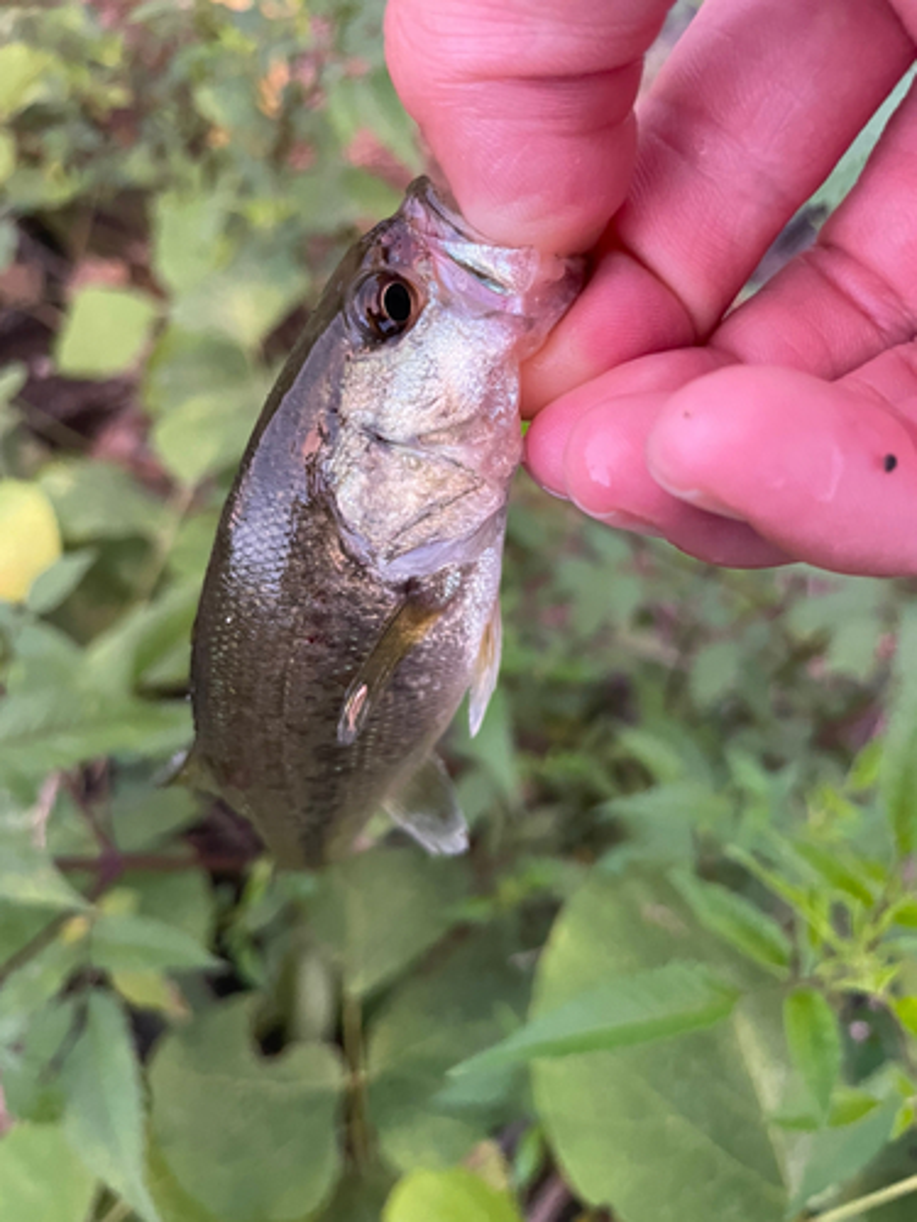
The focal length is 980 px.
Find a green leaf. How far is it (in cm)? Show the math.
Pixel: (619, 1015)
Endpoints: (458, 1066), (732, 988)
Apparent size = √((732 − 458)² + (1066 − 988)²) = 285 px
Physical size ≈ 5.0 cm
Distance from the camera = focal length × physical size ÷ apparent size = 980 × 5.0 ÷ 285 = 17.2 cm
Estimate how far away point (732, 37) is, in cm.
20.7
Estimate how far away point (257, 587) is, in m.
0.202
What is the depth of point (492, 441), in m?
0.195
